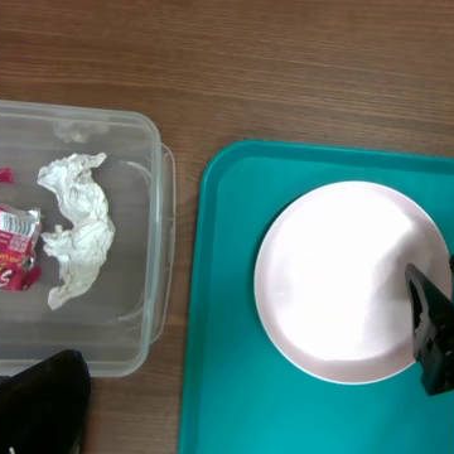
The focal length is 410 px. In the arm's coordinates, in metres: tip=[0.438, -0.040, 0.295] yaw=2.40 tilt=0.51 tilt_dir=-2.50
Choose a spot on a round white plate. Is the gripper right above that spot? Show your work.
Round white plate: pixel (349, 233)
Spot straight below the gripper: (250, 277)
Offset right in the picture ≈ 0.094 m
Offset up in the picture ≈ 0.043 m
Picture right, in the arm's axes = (cos(yaw), sin(yaw)) = (cos(2.40), sin(2.40)) = (-0.737, 0.675)
Picture up, in the arm's axes = (-sin(yaw), cos(yaw)) = (-0.675, -0.737)
Move = offset right * picture right + offset up * picture up = 0.094 * (-0.737, 0.675) + 0.043 * (-0.675, -0.737) = (-0.098, 0.032) m
Target = tip + move = (0.438, -0.040) + (-0.098, 0.032) = (0.340, -0.008) m
Distance to move = sqrt((-0.098)^2 + 0.032^2) = 0.103 m
Lined up (within 0.02 m)? 0.103 >= 0.02, so no
